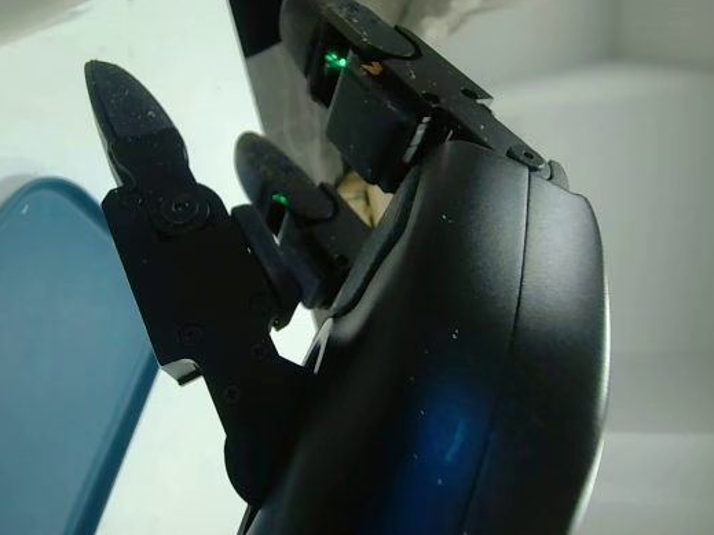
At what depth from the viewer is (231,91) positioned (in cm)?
46.8

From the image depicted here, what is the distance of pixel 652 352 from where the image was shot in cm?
322.1

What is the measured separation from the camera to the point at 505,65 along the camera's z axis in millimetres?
2730

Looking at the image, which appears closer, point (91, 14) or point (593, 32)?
point (91, 14)

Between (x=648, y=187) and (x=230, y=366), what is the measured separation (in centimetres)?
337.9

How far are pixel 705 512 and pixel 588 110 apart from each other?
2.523m

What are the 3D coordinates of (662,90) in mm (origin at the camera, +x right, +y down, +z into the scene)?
(1847, -1080, 2608)

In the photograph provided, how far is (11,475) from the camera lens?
0.753 feet

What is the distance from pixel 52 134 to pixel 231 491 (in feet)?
1.250

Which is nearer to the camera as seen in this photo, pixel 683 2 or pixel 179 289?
pixel 179 289

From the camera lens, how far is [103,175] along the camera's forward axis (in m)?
0.291

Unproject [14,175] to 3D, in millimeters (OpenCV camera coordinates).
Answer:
(-210, -56, 229)

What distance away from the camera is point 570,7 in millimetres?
2588

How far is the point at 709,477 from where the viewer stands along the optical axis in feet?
8.810

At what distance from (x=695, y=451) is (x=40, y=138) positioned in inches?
136.54

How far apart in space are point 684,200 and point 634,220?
0.303 meters

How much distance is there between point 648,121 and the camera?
2682mm

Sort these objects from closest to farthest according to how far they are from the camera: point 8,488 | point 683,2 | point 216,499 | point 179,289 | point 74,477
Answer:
point 179,289, point 8,488, point 74,477, point 216,499, point 683,2

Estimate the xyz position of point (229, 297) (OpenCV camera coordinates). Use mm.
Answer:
(-23, 6, 73)

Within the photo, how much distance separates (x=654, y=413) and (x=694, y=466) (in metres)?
0.336

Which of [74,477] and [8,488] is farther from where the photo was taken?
[74,477]

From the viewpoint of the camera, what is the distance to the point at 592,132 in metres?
2.741

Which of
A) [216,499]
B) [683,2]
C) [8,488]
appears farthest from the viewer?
[683,2]
